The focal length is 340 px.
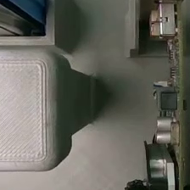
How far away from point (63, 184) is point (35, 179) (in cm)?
1.8

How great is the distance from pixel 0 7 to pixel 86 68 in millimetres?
89

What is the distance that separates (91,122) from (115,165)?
0.109 ft

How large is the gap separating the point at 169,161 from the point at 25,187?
119 mm

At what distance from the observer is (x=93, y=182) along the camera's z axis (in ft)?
0.717

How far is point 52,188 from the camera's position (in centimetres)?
22.1

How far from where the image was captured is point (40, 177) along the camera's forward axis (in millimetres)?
222

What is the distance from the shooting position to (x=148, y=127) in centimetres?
21.4

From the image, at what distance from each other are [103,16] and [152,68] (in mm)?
46

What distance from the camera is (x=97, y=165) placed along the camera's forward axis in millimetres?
218

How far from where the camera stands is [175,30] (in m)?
0.137

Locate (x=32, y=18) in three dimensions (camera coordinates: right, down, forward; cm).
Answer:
(-2.9, -3.7, 16.6)

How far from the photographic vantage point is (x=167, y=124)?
146mm

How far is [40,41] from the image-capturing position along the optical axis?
0.596 ft

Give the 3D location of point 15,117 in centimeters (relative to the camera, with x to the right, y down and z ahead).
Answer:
(-1.7, 0.5, 7.8)

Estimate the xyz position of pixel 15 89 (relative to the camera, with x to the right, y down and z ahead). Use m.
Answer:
(-0.017, -0.001, 0.078)

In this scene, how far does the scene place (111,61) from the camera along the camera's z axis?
0.216 meters
